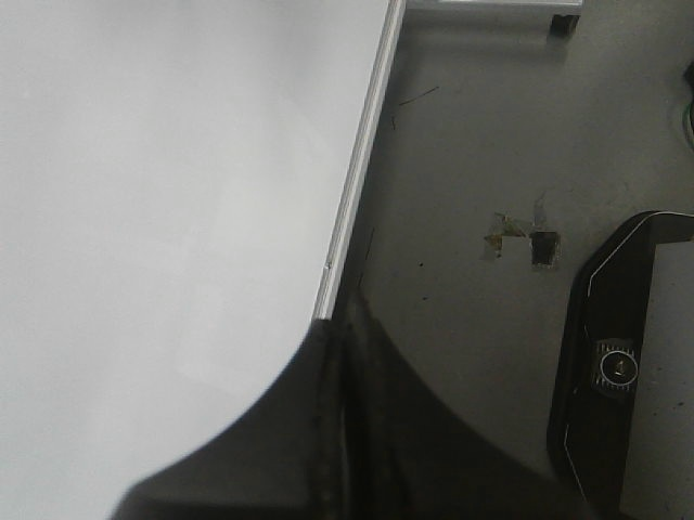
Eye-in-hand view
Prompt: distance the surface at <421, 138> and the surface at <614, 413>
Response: 601 millimeters or so.

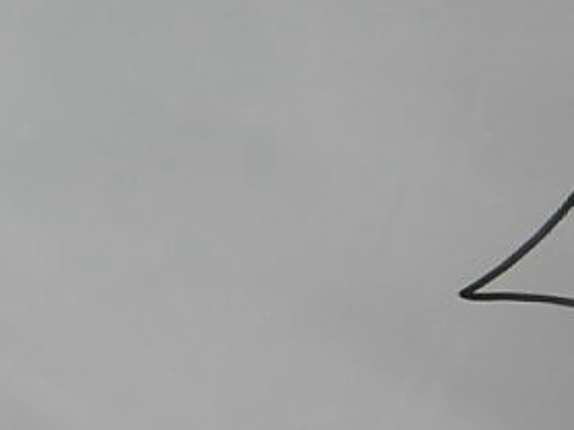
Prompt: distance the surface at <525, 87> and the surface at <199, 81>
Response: 141 millimeters or so.

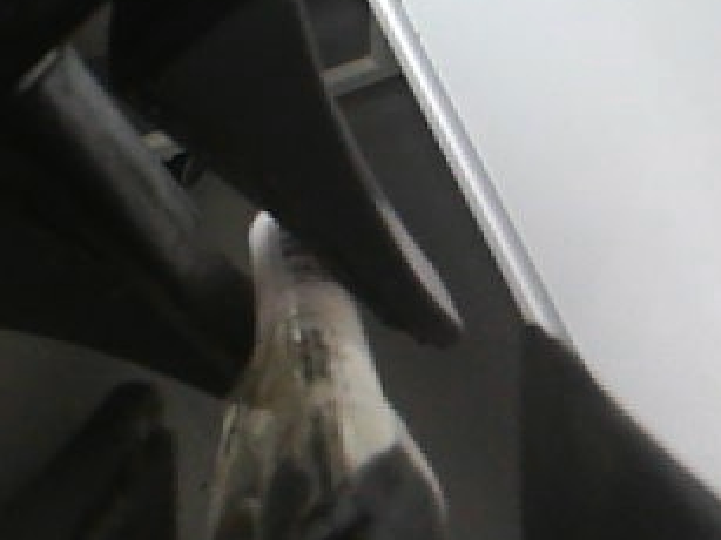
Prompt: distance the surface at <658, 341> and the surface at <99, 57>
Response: 329 millimeters or so.

